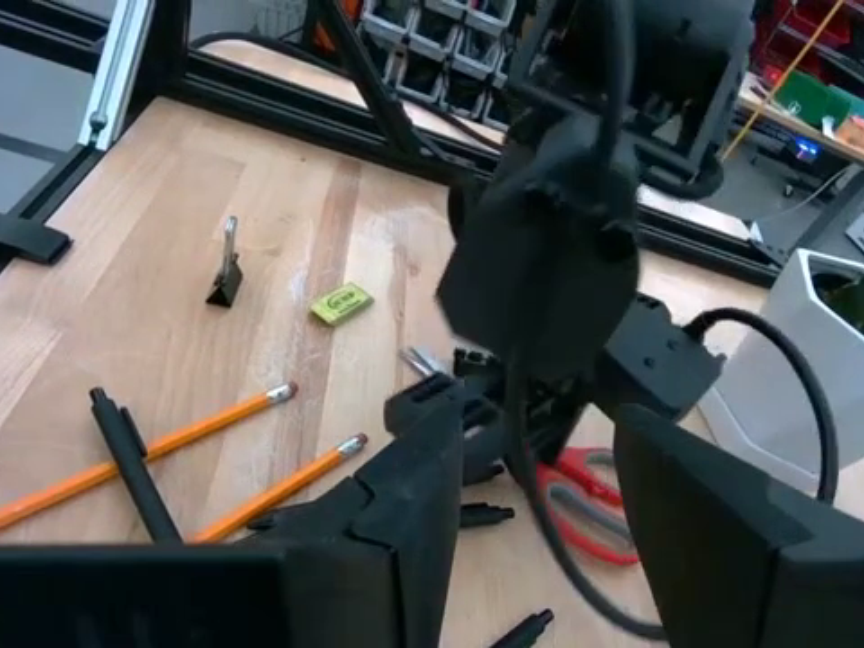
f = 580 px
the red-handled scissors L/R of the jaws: Right
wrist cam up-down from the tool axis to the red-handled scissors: 166 mm down
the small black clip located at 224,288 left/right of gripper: Left
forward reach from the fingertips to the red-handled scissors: 210 mm
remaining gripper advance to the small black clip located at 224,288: 246 mm
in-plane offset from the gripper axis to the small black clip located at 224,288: 169 mm left, 48 mm down
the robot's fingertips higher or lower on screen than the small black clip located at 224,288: Lower
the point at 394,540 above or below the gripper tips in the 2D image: Below
